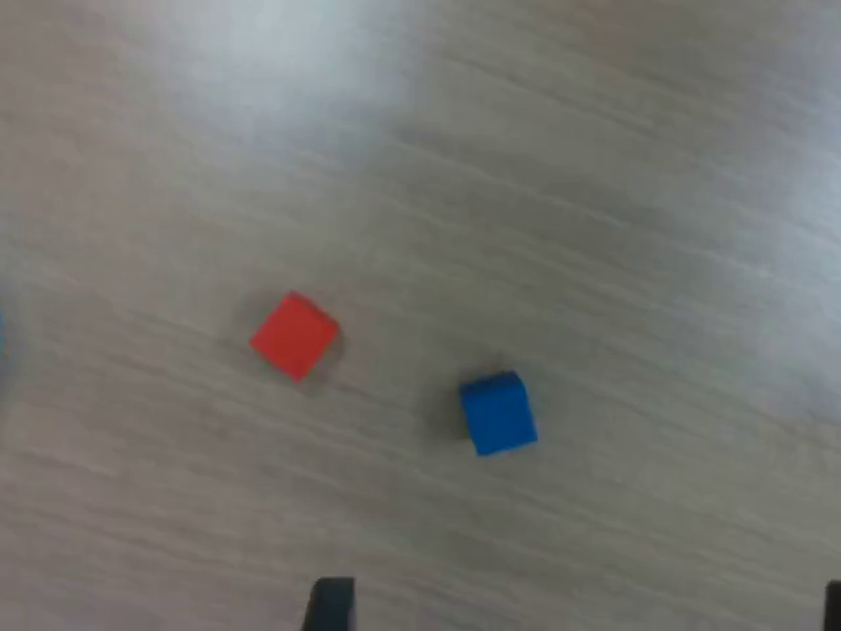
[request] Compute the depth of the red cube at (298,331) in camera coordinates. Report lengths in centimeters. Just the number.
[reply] 31.2
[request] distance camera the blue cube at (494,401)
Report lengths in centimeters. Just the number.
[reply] 31.7
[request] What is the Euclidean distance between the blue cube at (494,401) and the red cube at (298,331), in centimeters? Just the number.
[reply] 8.2
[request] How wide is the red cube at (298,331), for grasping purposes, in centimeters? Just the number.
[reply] 2.5
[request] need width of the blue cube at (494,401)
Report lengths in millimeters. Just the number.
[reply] 25
